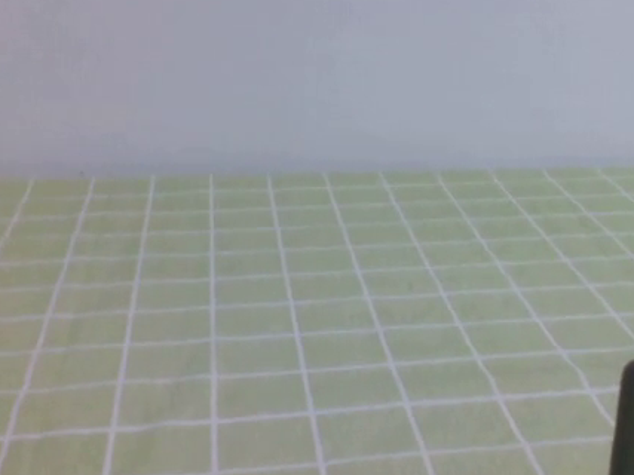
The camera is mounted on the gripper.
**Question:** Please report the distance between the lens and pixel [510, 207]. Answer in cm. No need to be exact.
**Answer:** Close to 71 cm.

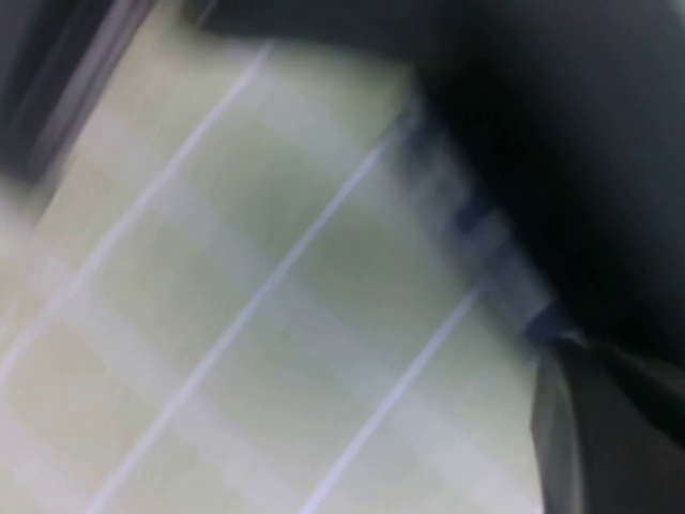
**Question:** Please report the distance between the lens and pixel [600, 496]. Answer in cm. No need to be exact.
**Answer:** Close to 7 cm.

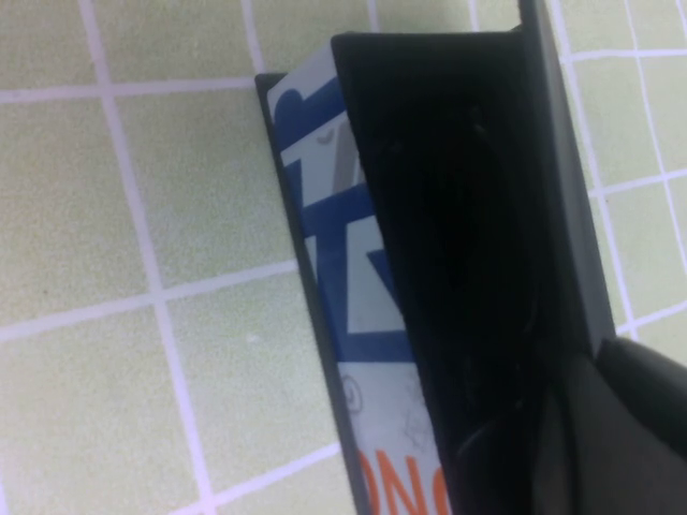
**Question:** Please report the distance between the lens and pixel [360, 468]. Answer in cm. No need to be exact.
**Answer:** Close to 17 cm.

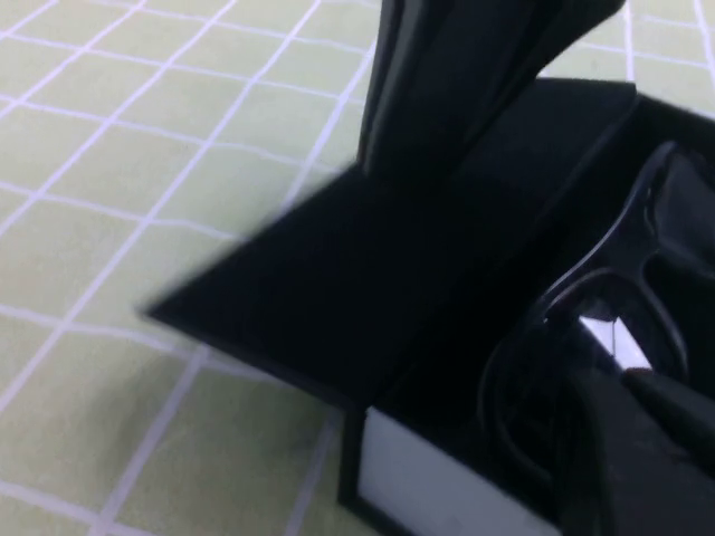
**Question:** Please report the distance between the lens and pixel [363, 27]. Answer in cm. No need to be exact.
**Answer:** Close to 32 cm.

